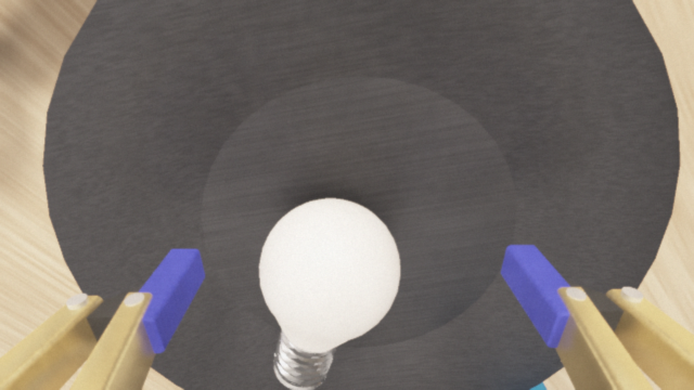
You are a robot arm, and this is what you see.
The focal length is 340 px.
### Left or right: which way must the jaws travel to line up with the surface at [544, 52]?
Right, I think.

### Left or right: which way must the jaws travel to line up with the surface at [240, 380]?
Left, I think.

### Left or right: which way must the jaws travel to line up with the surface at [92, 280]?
Left, I think.

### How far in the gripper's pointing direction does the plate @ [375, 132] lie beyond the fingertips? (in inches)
About 1.5 in along the axis.

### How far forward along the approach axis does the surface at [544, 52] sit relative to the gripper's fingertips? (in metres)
About 0.029 m, forward only.

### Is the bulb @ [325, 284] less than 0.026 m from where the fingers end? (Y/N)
Y.

